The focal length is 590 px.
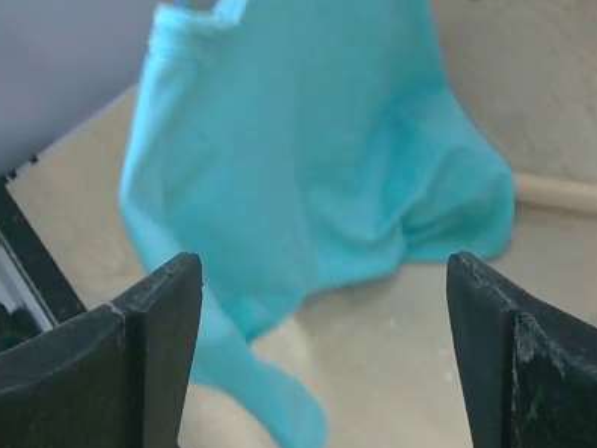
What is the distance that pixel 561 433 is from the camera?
0.248ft

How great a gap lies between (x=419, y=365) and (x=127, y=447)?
488 mm

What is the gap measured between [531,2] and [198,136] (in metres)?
0.597

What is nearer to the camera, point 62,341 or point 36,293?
point 62,341

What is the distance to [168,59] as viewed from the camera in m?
0.197

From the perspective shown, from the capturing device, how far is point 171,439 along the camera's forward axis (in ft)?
0.404

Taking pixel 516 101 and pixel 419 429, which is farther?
pixel 516 101

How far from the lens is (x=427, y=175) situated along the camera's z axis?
543mm

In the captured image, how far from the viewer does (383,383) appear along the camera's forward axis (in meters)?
0.553

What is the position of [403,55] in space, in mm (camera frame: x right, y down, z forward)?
(88, -142, 487)

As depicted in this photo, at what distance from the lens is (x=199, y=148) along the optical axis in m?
0.237

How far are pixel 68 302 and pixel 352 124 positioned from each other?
0.357m

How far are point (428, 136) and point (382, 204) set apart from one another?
0.080m

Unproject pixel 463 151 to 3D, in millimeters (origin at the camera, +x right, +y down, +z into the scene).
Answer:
(156, -68, 548)

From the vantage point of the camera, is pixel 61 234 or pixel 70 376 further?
pixel 61 234

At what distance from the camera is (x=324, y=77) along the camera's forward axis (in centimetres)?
41.9

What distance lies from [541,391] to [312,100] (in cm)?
36.1

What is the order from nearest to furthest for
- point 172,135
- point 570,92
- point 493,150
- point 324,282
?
point 172,135 → point 324,282 → point 493,150 → point 570,92

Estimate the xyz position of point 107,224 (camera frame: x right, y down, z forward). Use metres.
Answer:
(-0.207, -0.001, 0.656)

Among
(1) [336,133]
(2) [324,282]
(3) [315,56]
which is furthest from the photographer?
(2) [324,282]

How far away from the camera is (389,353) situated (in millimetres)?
561

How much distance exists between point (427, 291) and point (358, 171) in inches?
5.61

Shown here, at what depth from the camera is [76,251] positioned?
0.649 metres
